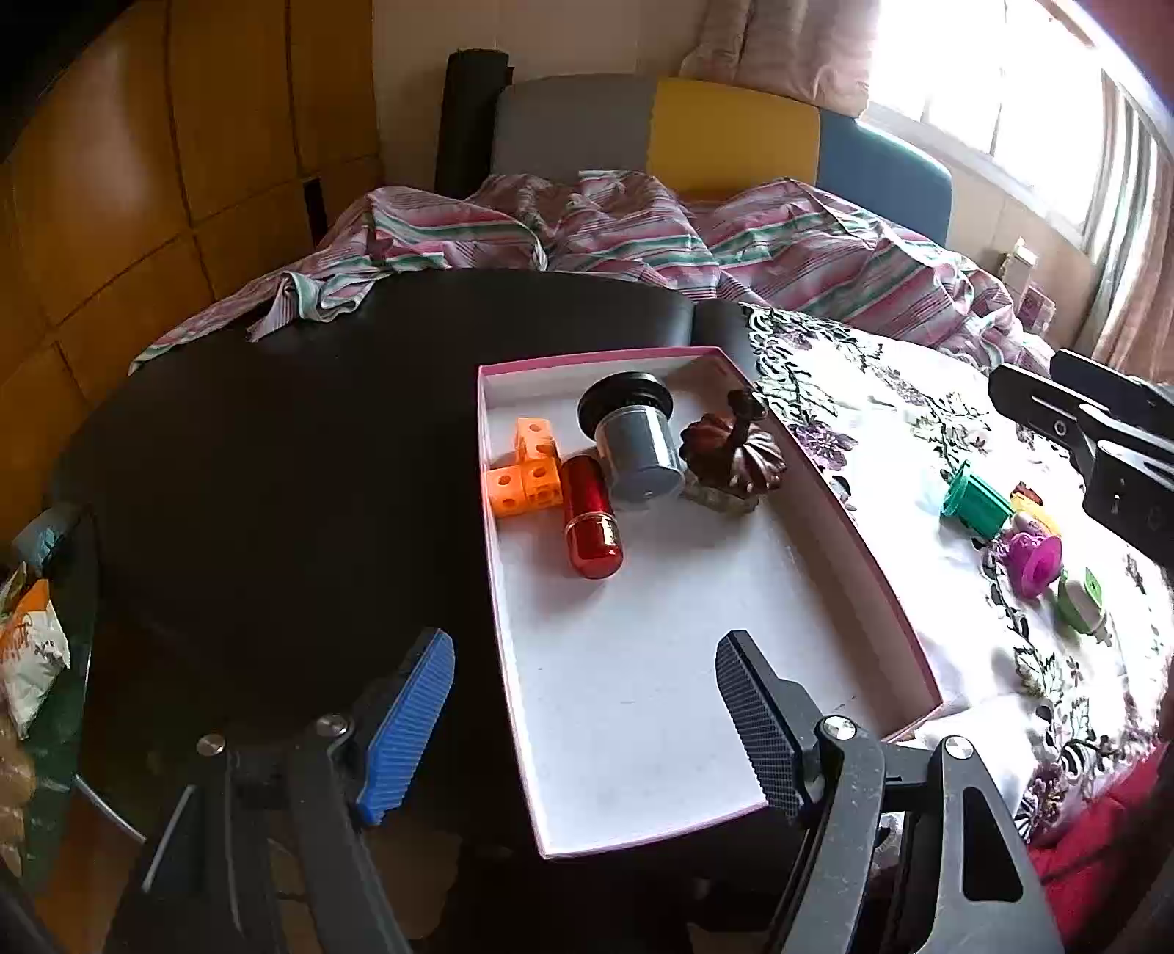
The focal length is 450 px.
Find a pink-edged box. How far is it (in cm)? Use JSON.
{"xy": [629, 750], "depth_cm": 17.4}
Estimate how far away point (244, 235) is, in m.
0.675
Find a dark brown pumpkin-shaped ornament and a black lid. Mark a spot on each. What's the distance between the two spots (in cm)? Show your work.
Dark brown pumpkin-shaped ornament: pixel (731, 455), depth ≈ 24.1 cm
Black lid: pixel (621, 389), depth ≈ 25.3 cm
Difference in the image plane ≈ 7.2 cm
Depth difference = 25.3 - 24.1 = 1.2 cm
Total distance = √(difference in the image plane² + depth difference²) = √(7.2² + 1.2²) = 7.3 cm
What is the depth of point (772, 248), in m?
0.629
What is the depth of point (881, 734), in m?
0.169
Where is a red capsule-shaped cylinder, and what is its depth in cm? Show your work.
Position in the image: (593, 531)
Edges: (564, 522), (613, 512)
Apparent size = √((613 - 564)² + (522 - 512)²) = 50 px
True size ≈ 2.5 cm
Distance = focal length × true size / apparent size = 450 × 2.5 / 50 = 22.5 cm
